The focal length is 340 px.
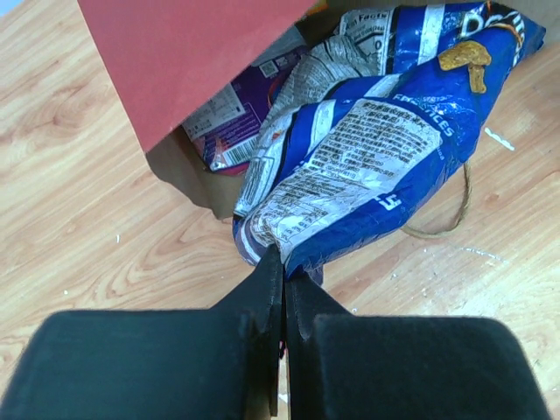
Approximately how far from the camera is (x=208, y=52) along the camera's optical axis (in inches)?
5.62

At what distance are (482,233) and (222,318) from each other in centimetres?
26.3

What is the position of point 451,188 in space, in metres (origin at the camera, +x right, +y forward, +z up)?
(0.127, 0.259, 0.019)

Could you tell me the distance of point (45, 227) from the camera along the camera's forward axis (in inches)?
12.11

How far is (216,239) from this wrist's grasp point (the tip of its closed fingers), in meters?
0.142

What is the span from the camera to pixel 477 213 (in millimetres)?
253

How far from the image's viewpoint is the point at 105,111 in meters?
0.321

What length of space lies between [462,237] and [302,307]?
212 millimetres

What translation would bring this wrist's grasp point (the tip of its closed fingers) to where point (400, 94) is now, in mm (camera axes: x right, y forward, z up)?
(57, 17, 76)

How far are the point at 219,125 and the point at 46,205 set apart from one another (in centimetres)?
18.4

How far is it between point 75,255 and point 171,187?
0.105 metres

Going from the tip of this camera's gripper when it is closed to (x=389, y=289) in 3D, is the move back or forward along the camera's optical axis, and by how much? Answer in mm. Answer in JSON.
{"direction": "forward", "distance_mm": 103}

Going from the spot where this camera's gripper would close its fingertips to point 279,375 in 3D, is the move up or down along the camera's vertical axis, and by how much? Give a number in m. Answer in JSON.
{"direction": "down", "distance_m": 0.027}

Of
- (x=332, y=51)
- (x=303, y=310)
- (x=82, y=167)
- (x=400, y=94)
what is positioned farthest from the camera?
(x=82, y=167)

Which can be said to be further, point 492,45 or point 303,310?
point 492,45

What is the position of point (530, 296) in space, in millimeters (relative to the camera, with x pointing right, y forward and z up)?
(172, 237, -58)

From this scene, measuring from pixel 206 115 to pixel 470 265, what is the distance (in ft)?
0.755

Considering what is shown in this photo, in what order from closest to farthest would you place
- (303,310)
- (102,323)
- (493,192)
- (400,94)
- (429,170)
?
(102,323)
(303,310)
(429,170)
(400,94)
(493,192)

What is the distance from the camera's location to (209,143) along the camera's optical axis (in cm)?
27.2

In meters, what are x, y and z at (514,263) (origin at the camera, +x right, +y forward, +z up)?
(0.165, 0.243, -0.036)

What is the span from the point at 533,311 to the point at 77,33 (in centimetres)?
47.3

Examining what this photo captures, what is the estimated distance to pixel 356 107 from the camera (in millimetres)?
167

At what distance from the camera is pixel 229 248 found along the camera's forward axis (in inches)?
10.91

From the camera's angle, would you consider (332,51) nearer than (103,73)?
Yes

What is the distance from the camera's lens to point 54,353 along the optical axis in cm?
3.2

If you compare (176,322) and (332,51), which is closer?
(176,322)

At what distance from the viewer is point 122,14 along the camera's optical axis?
0.545 ft
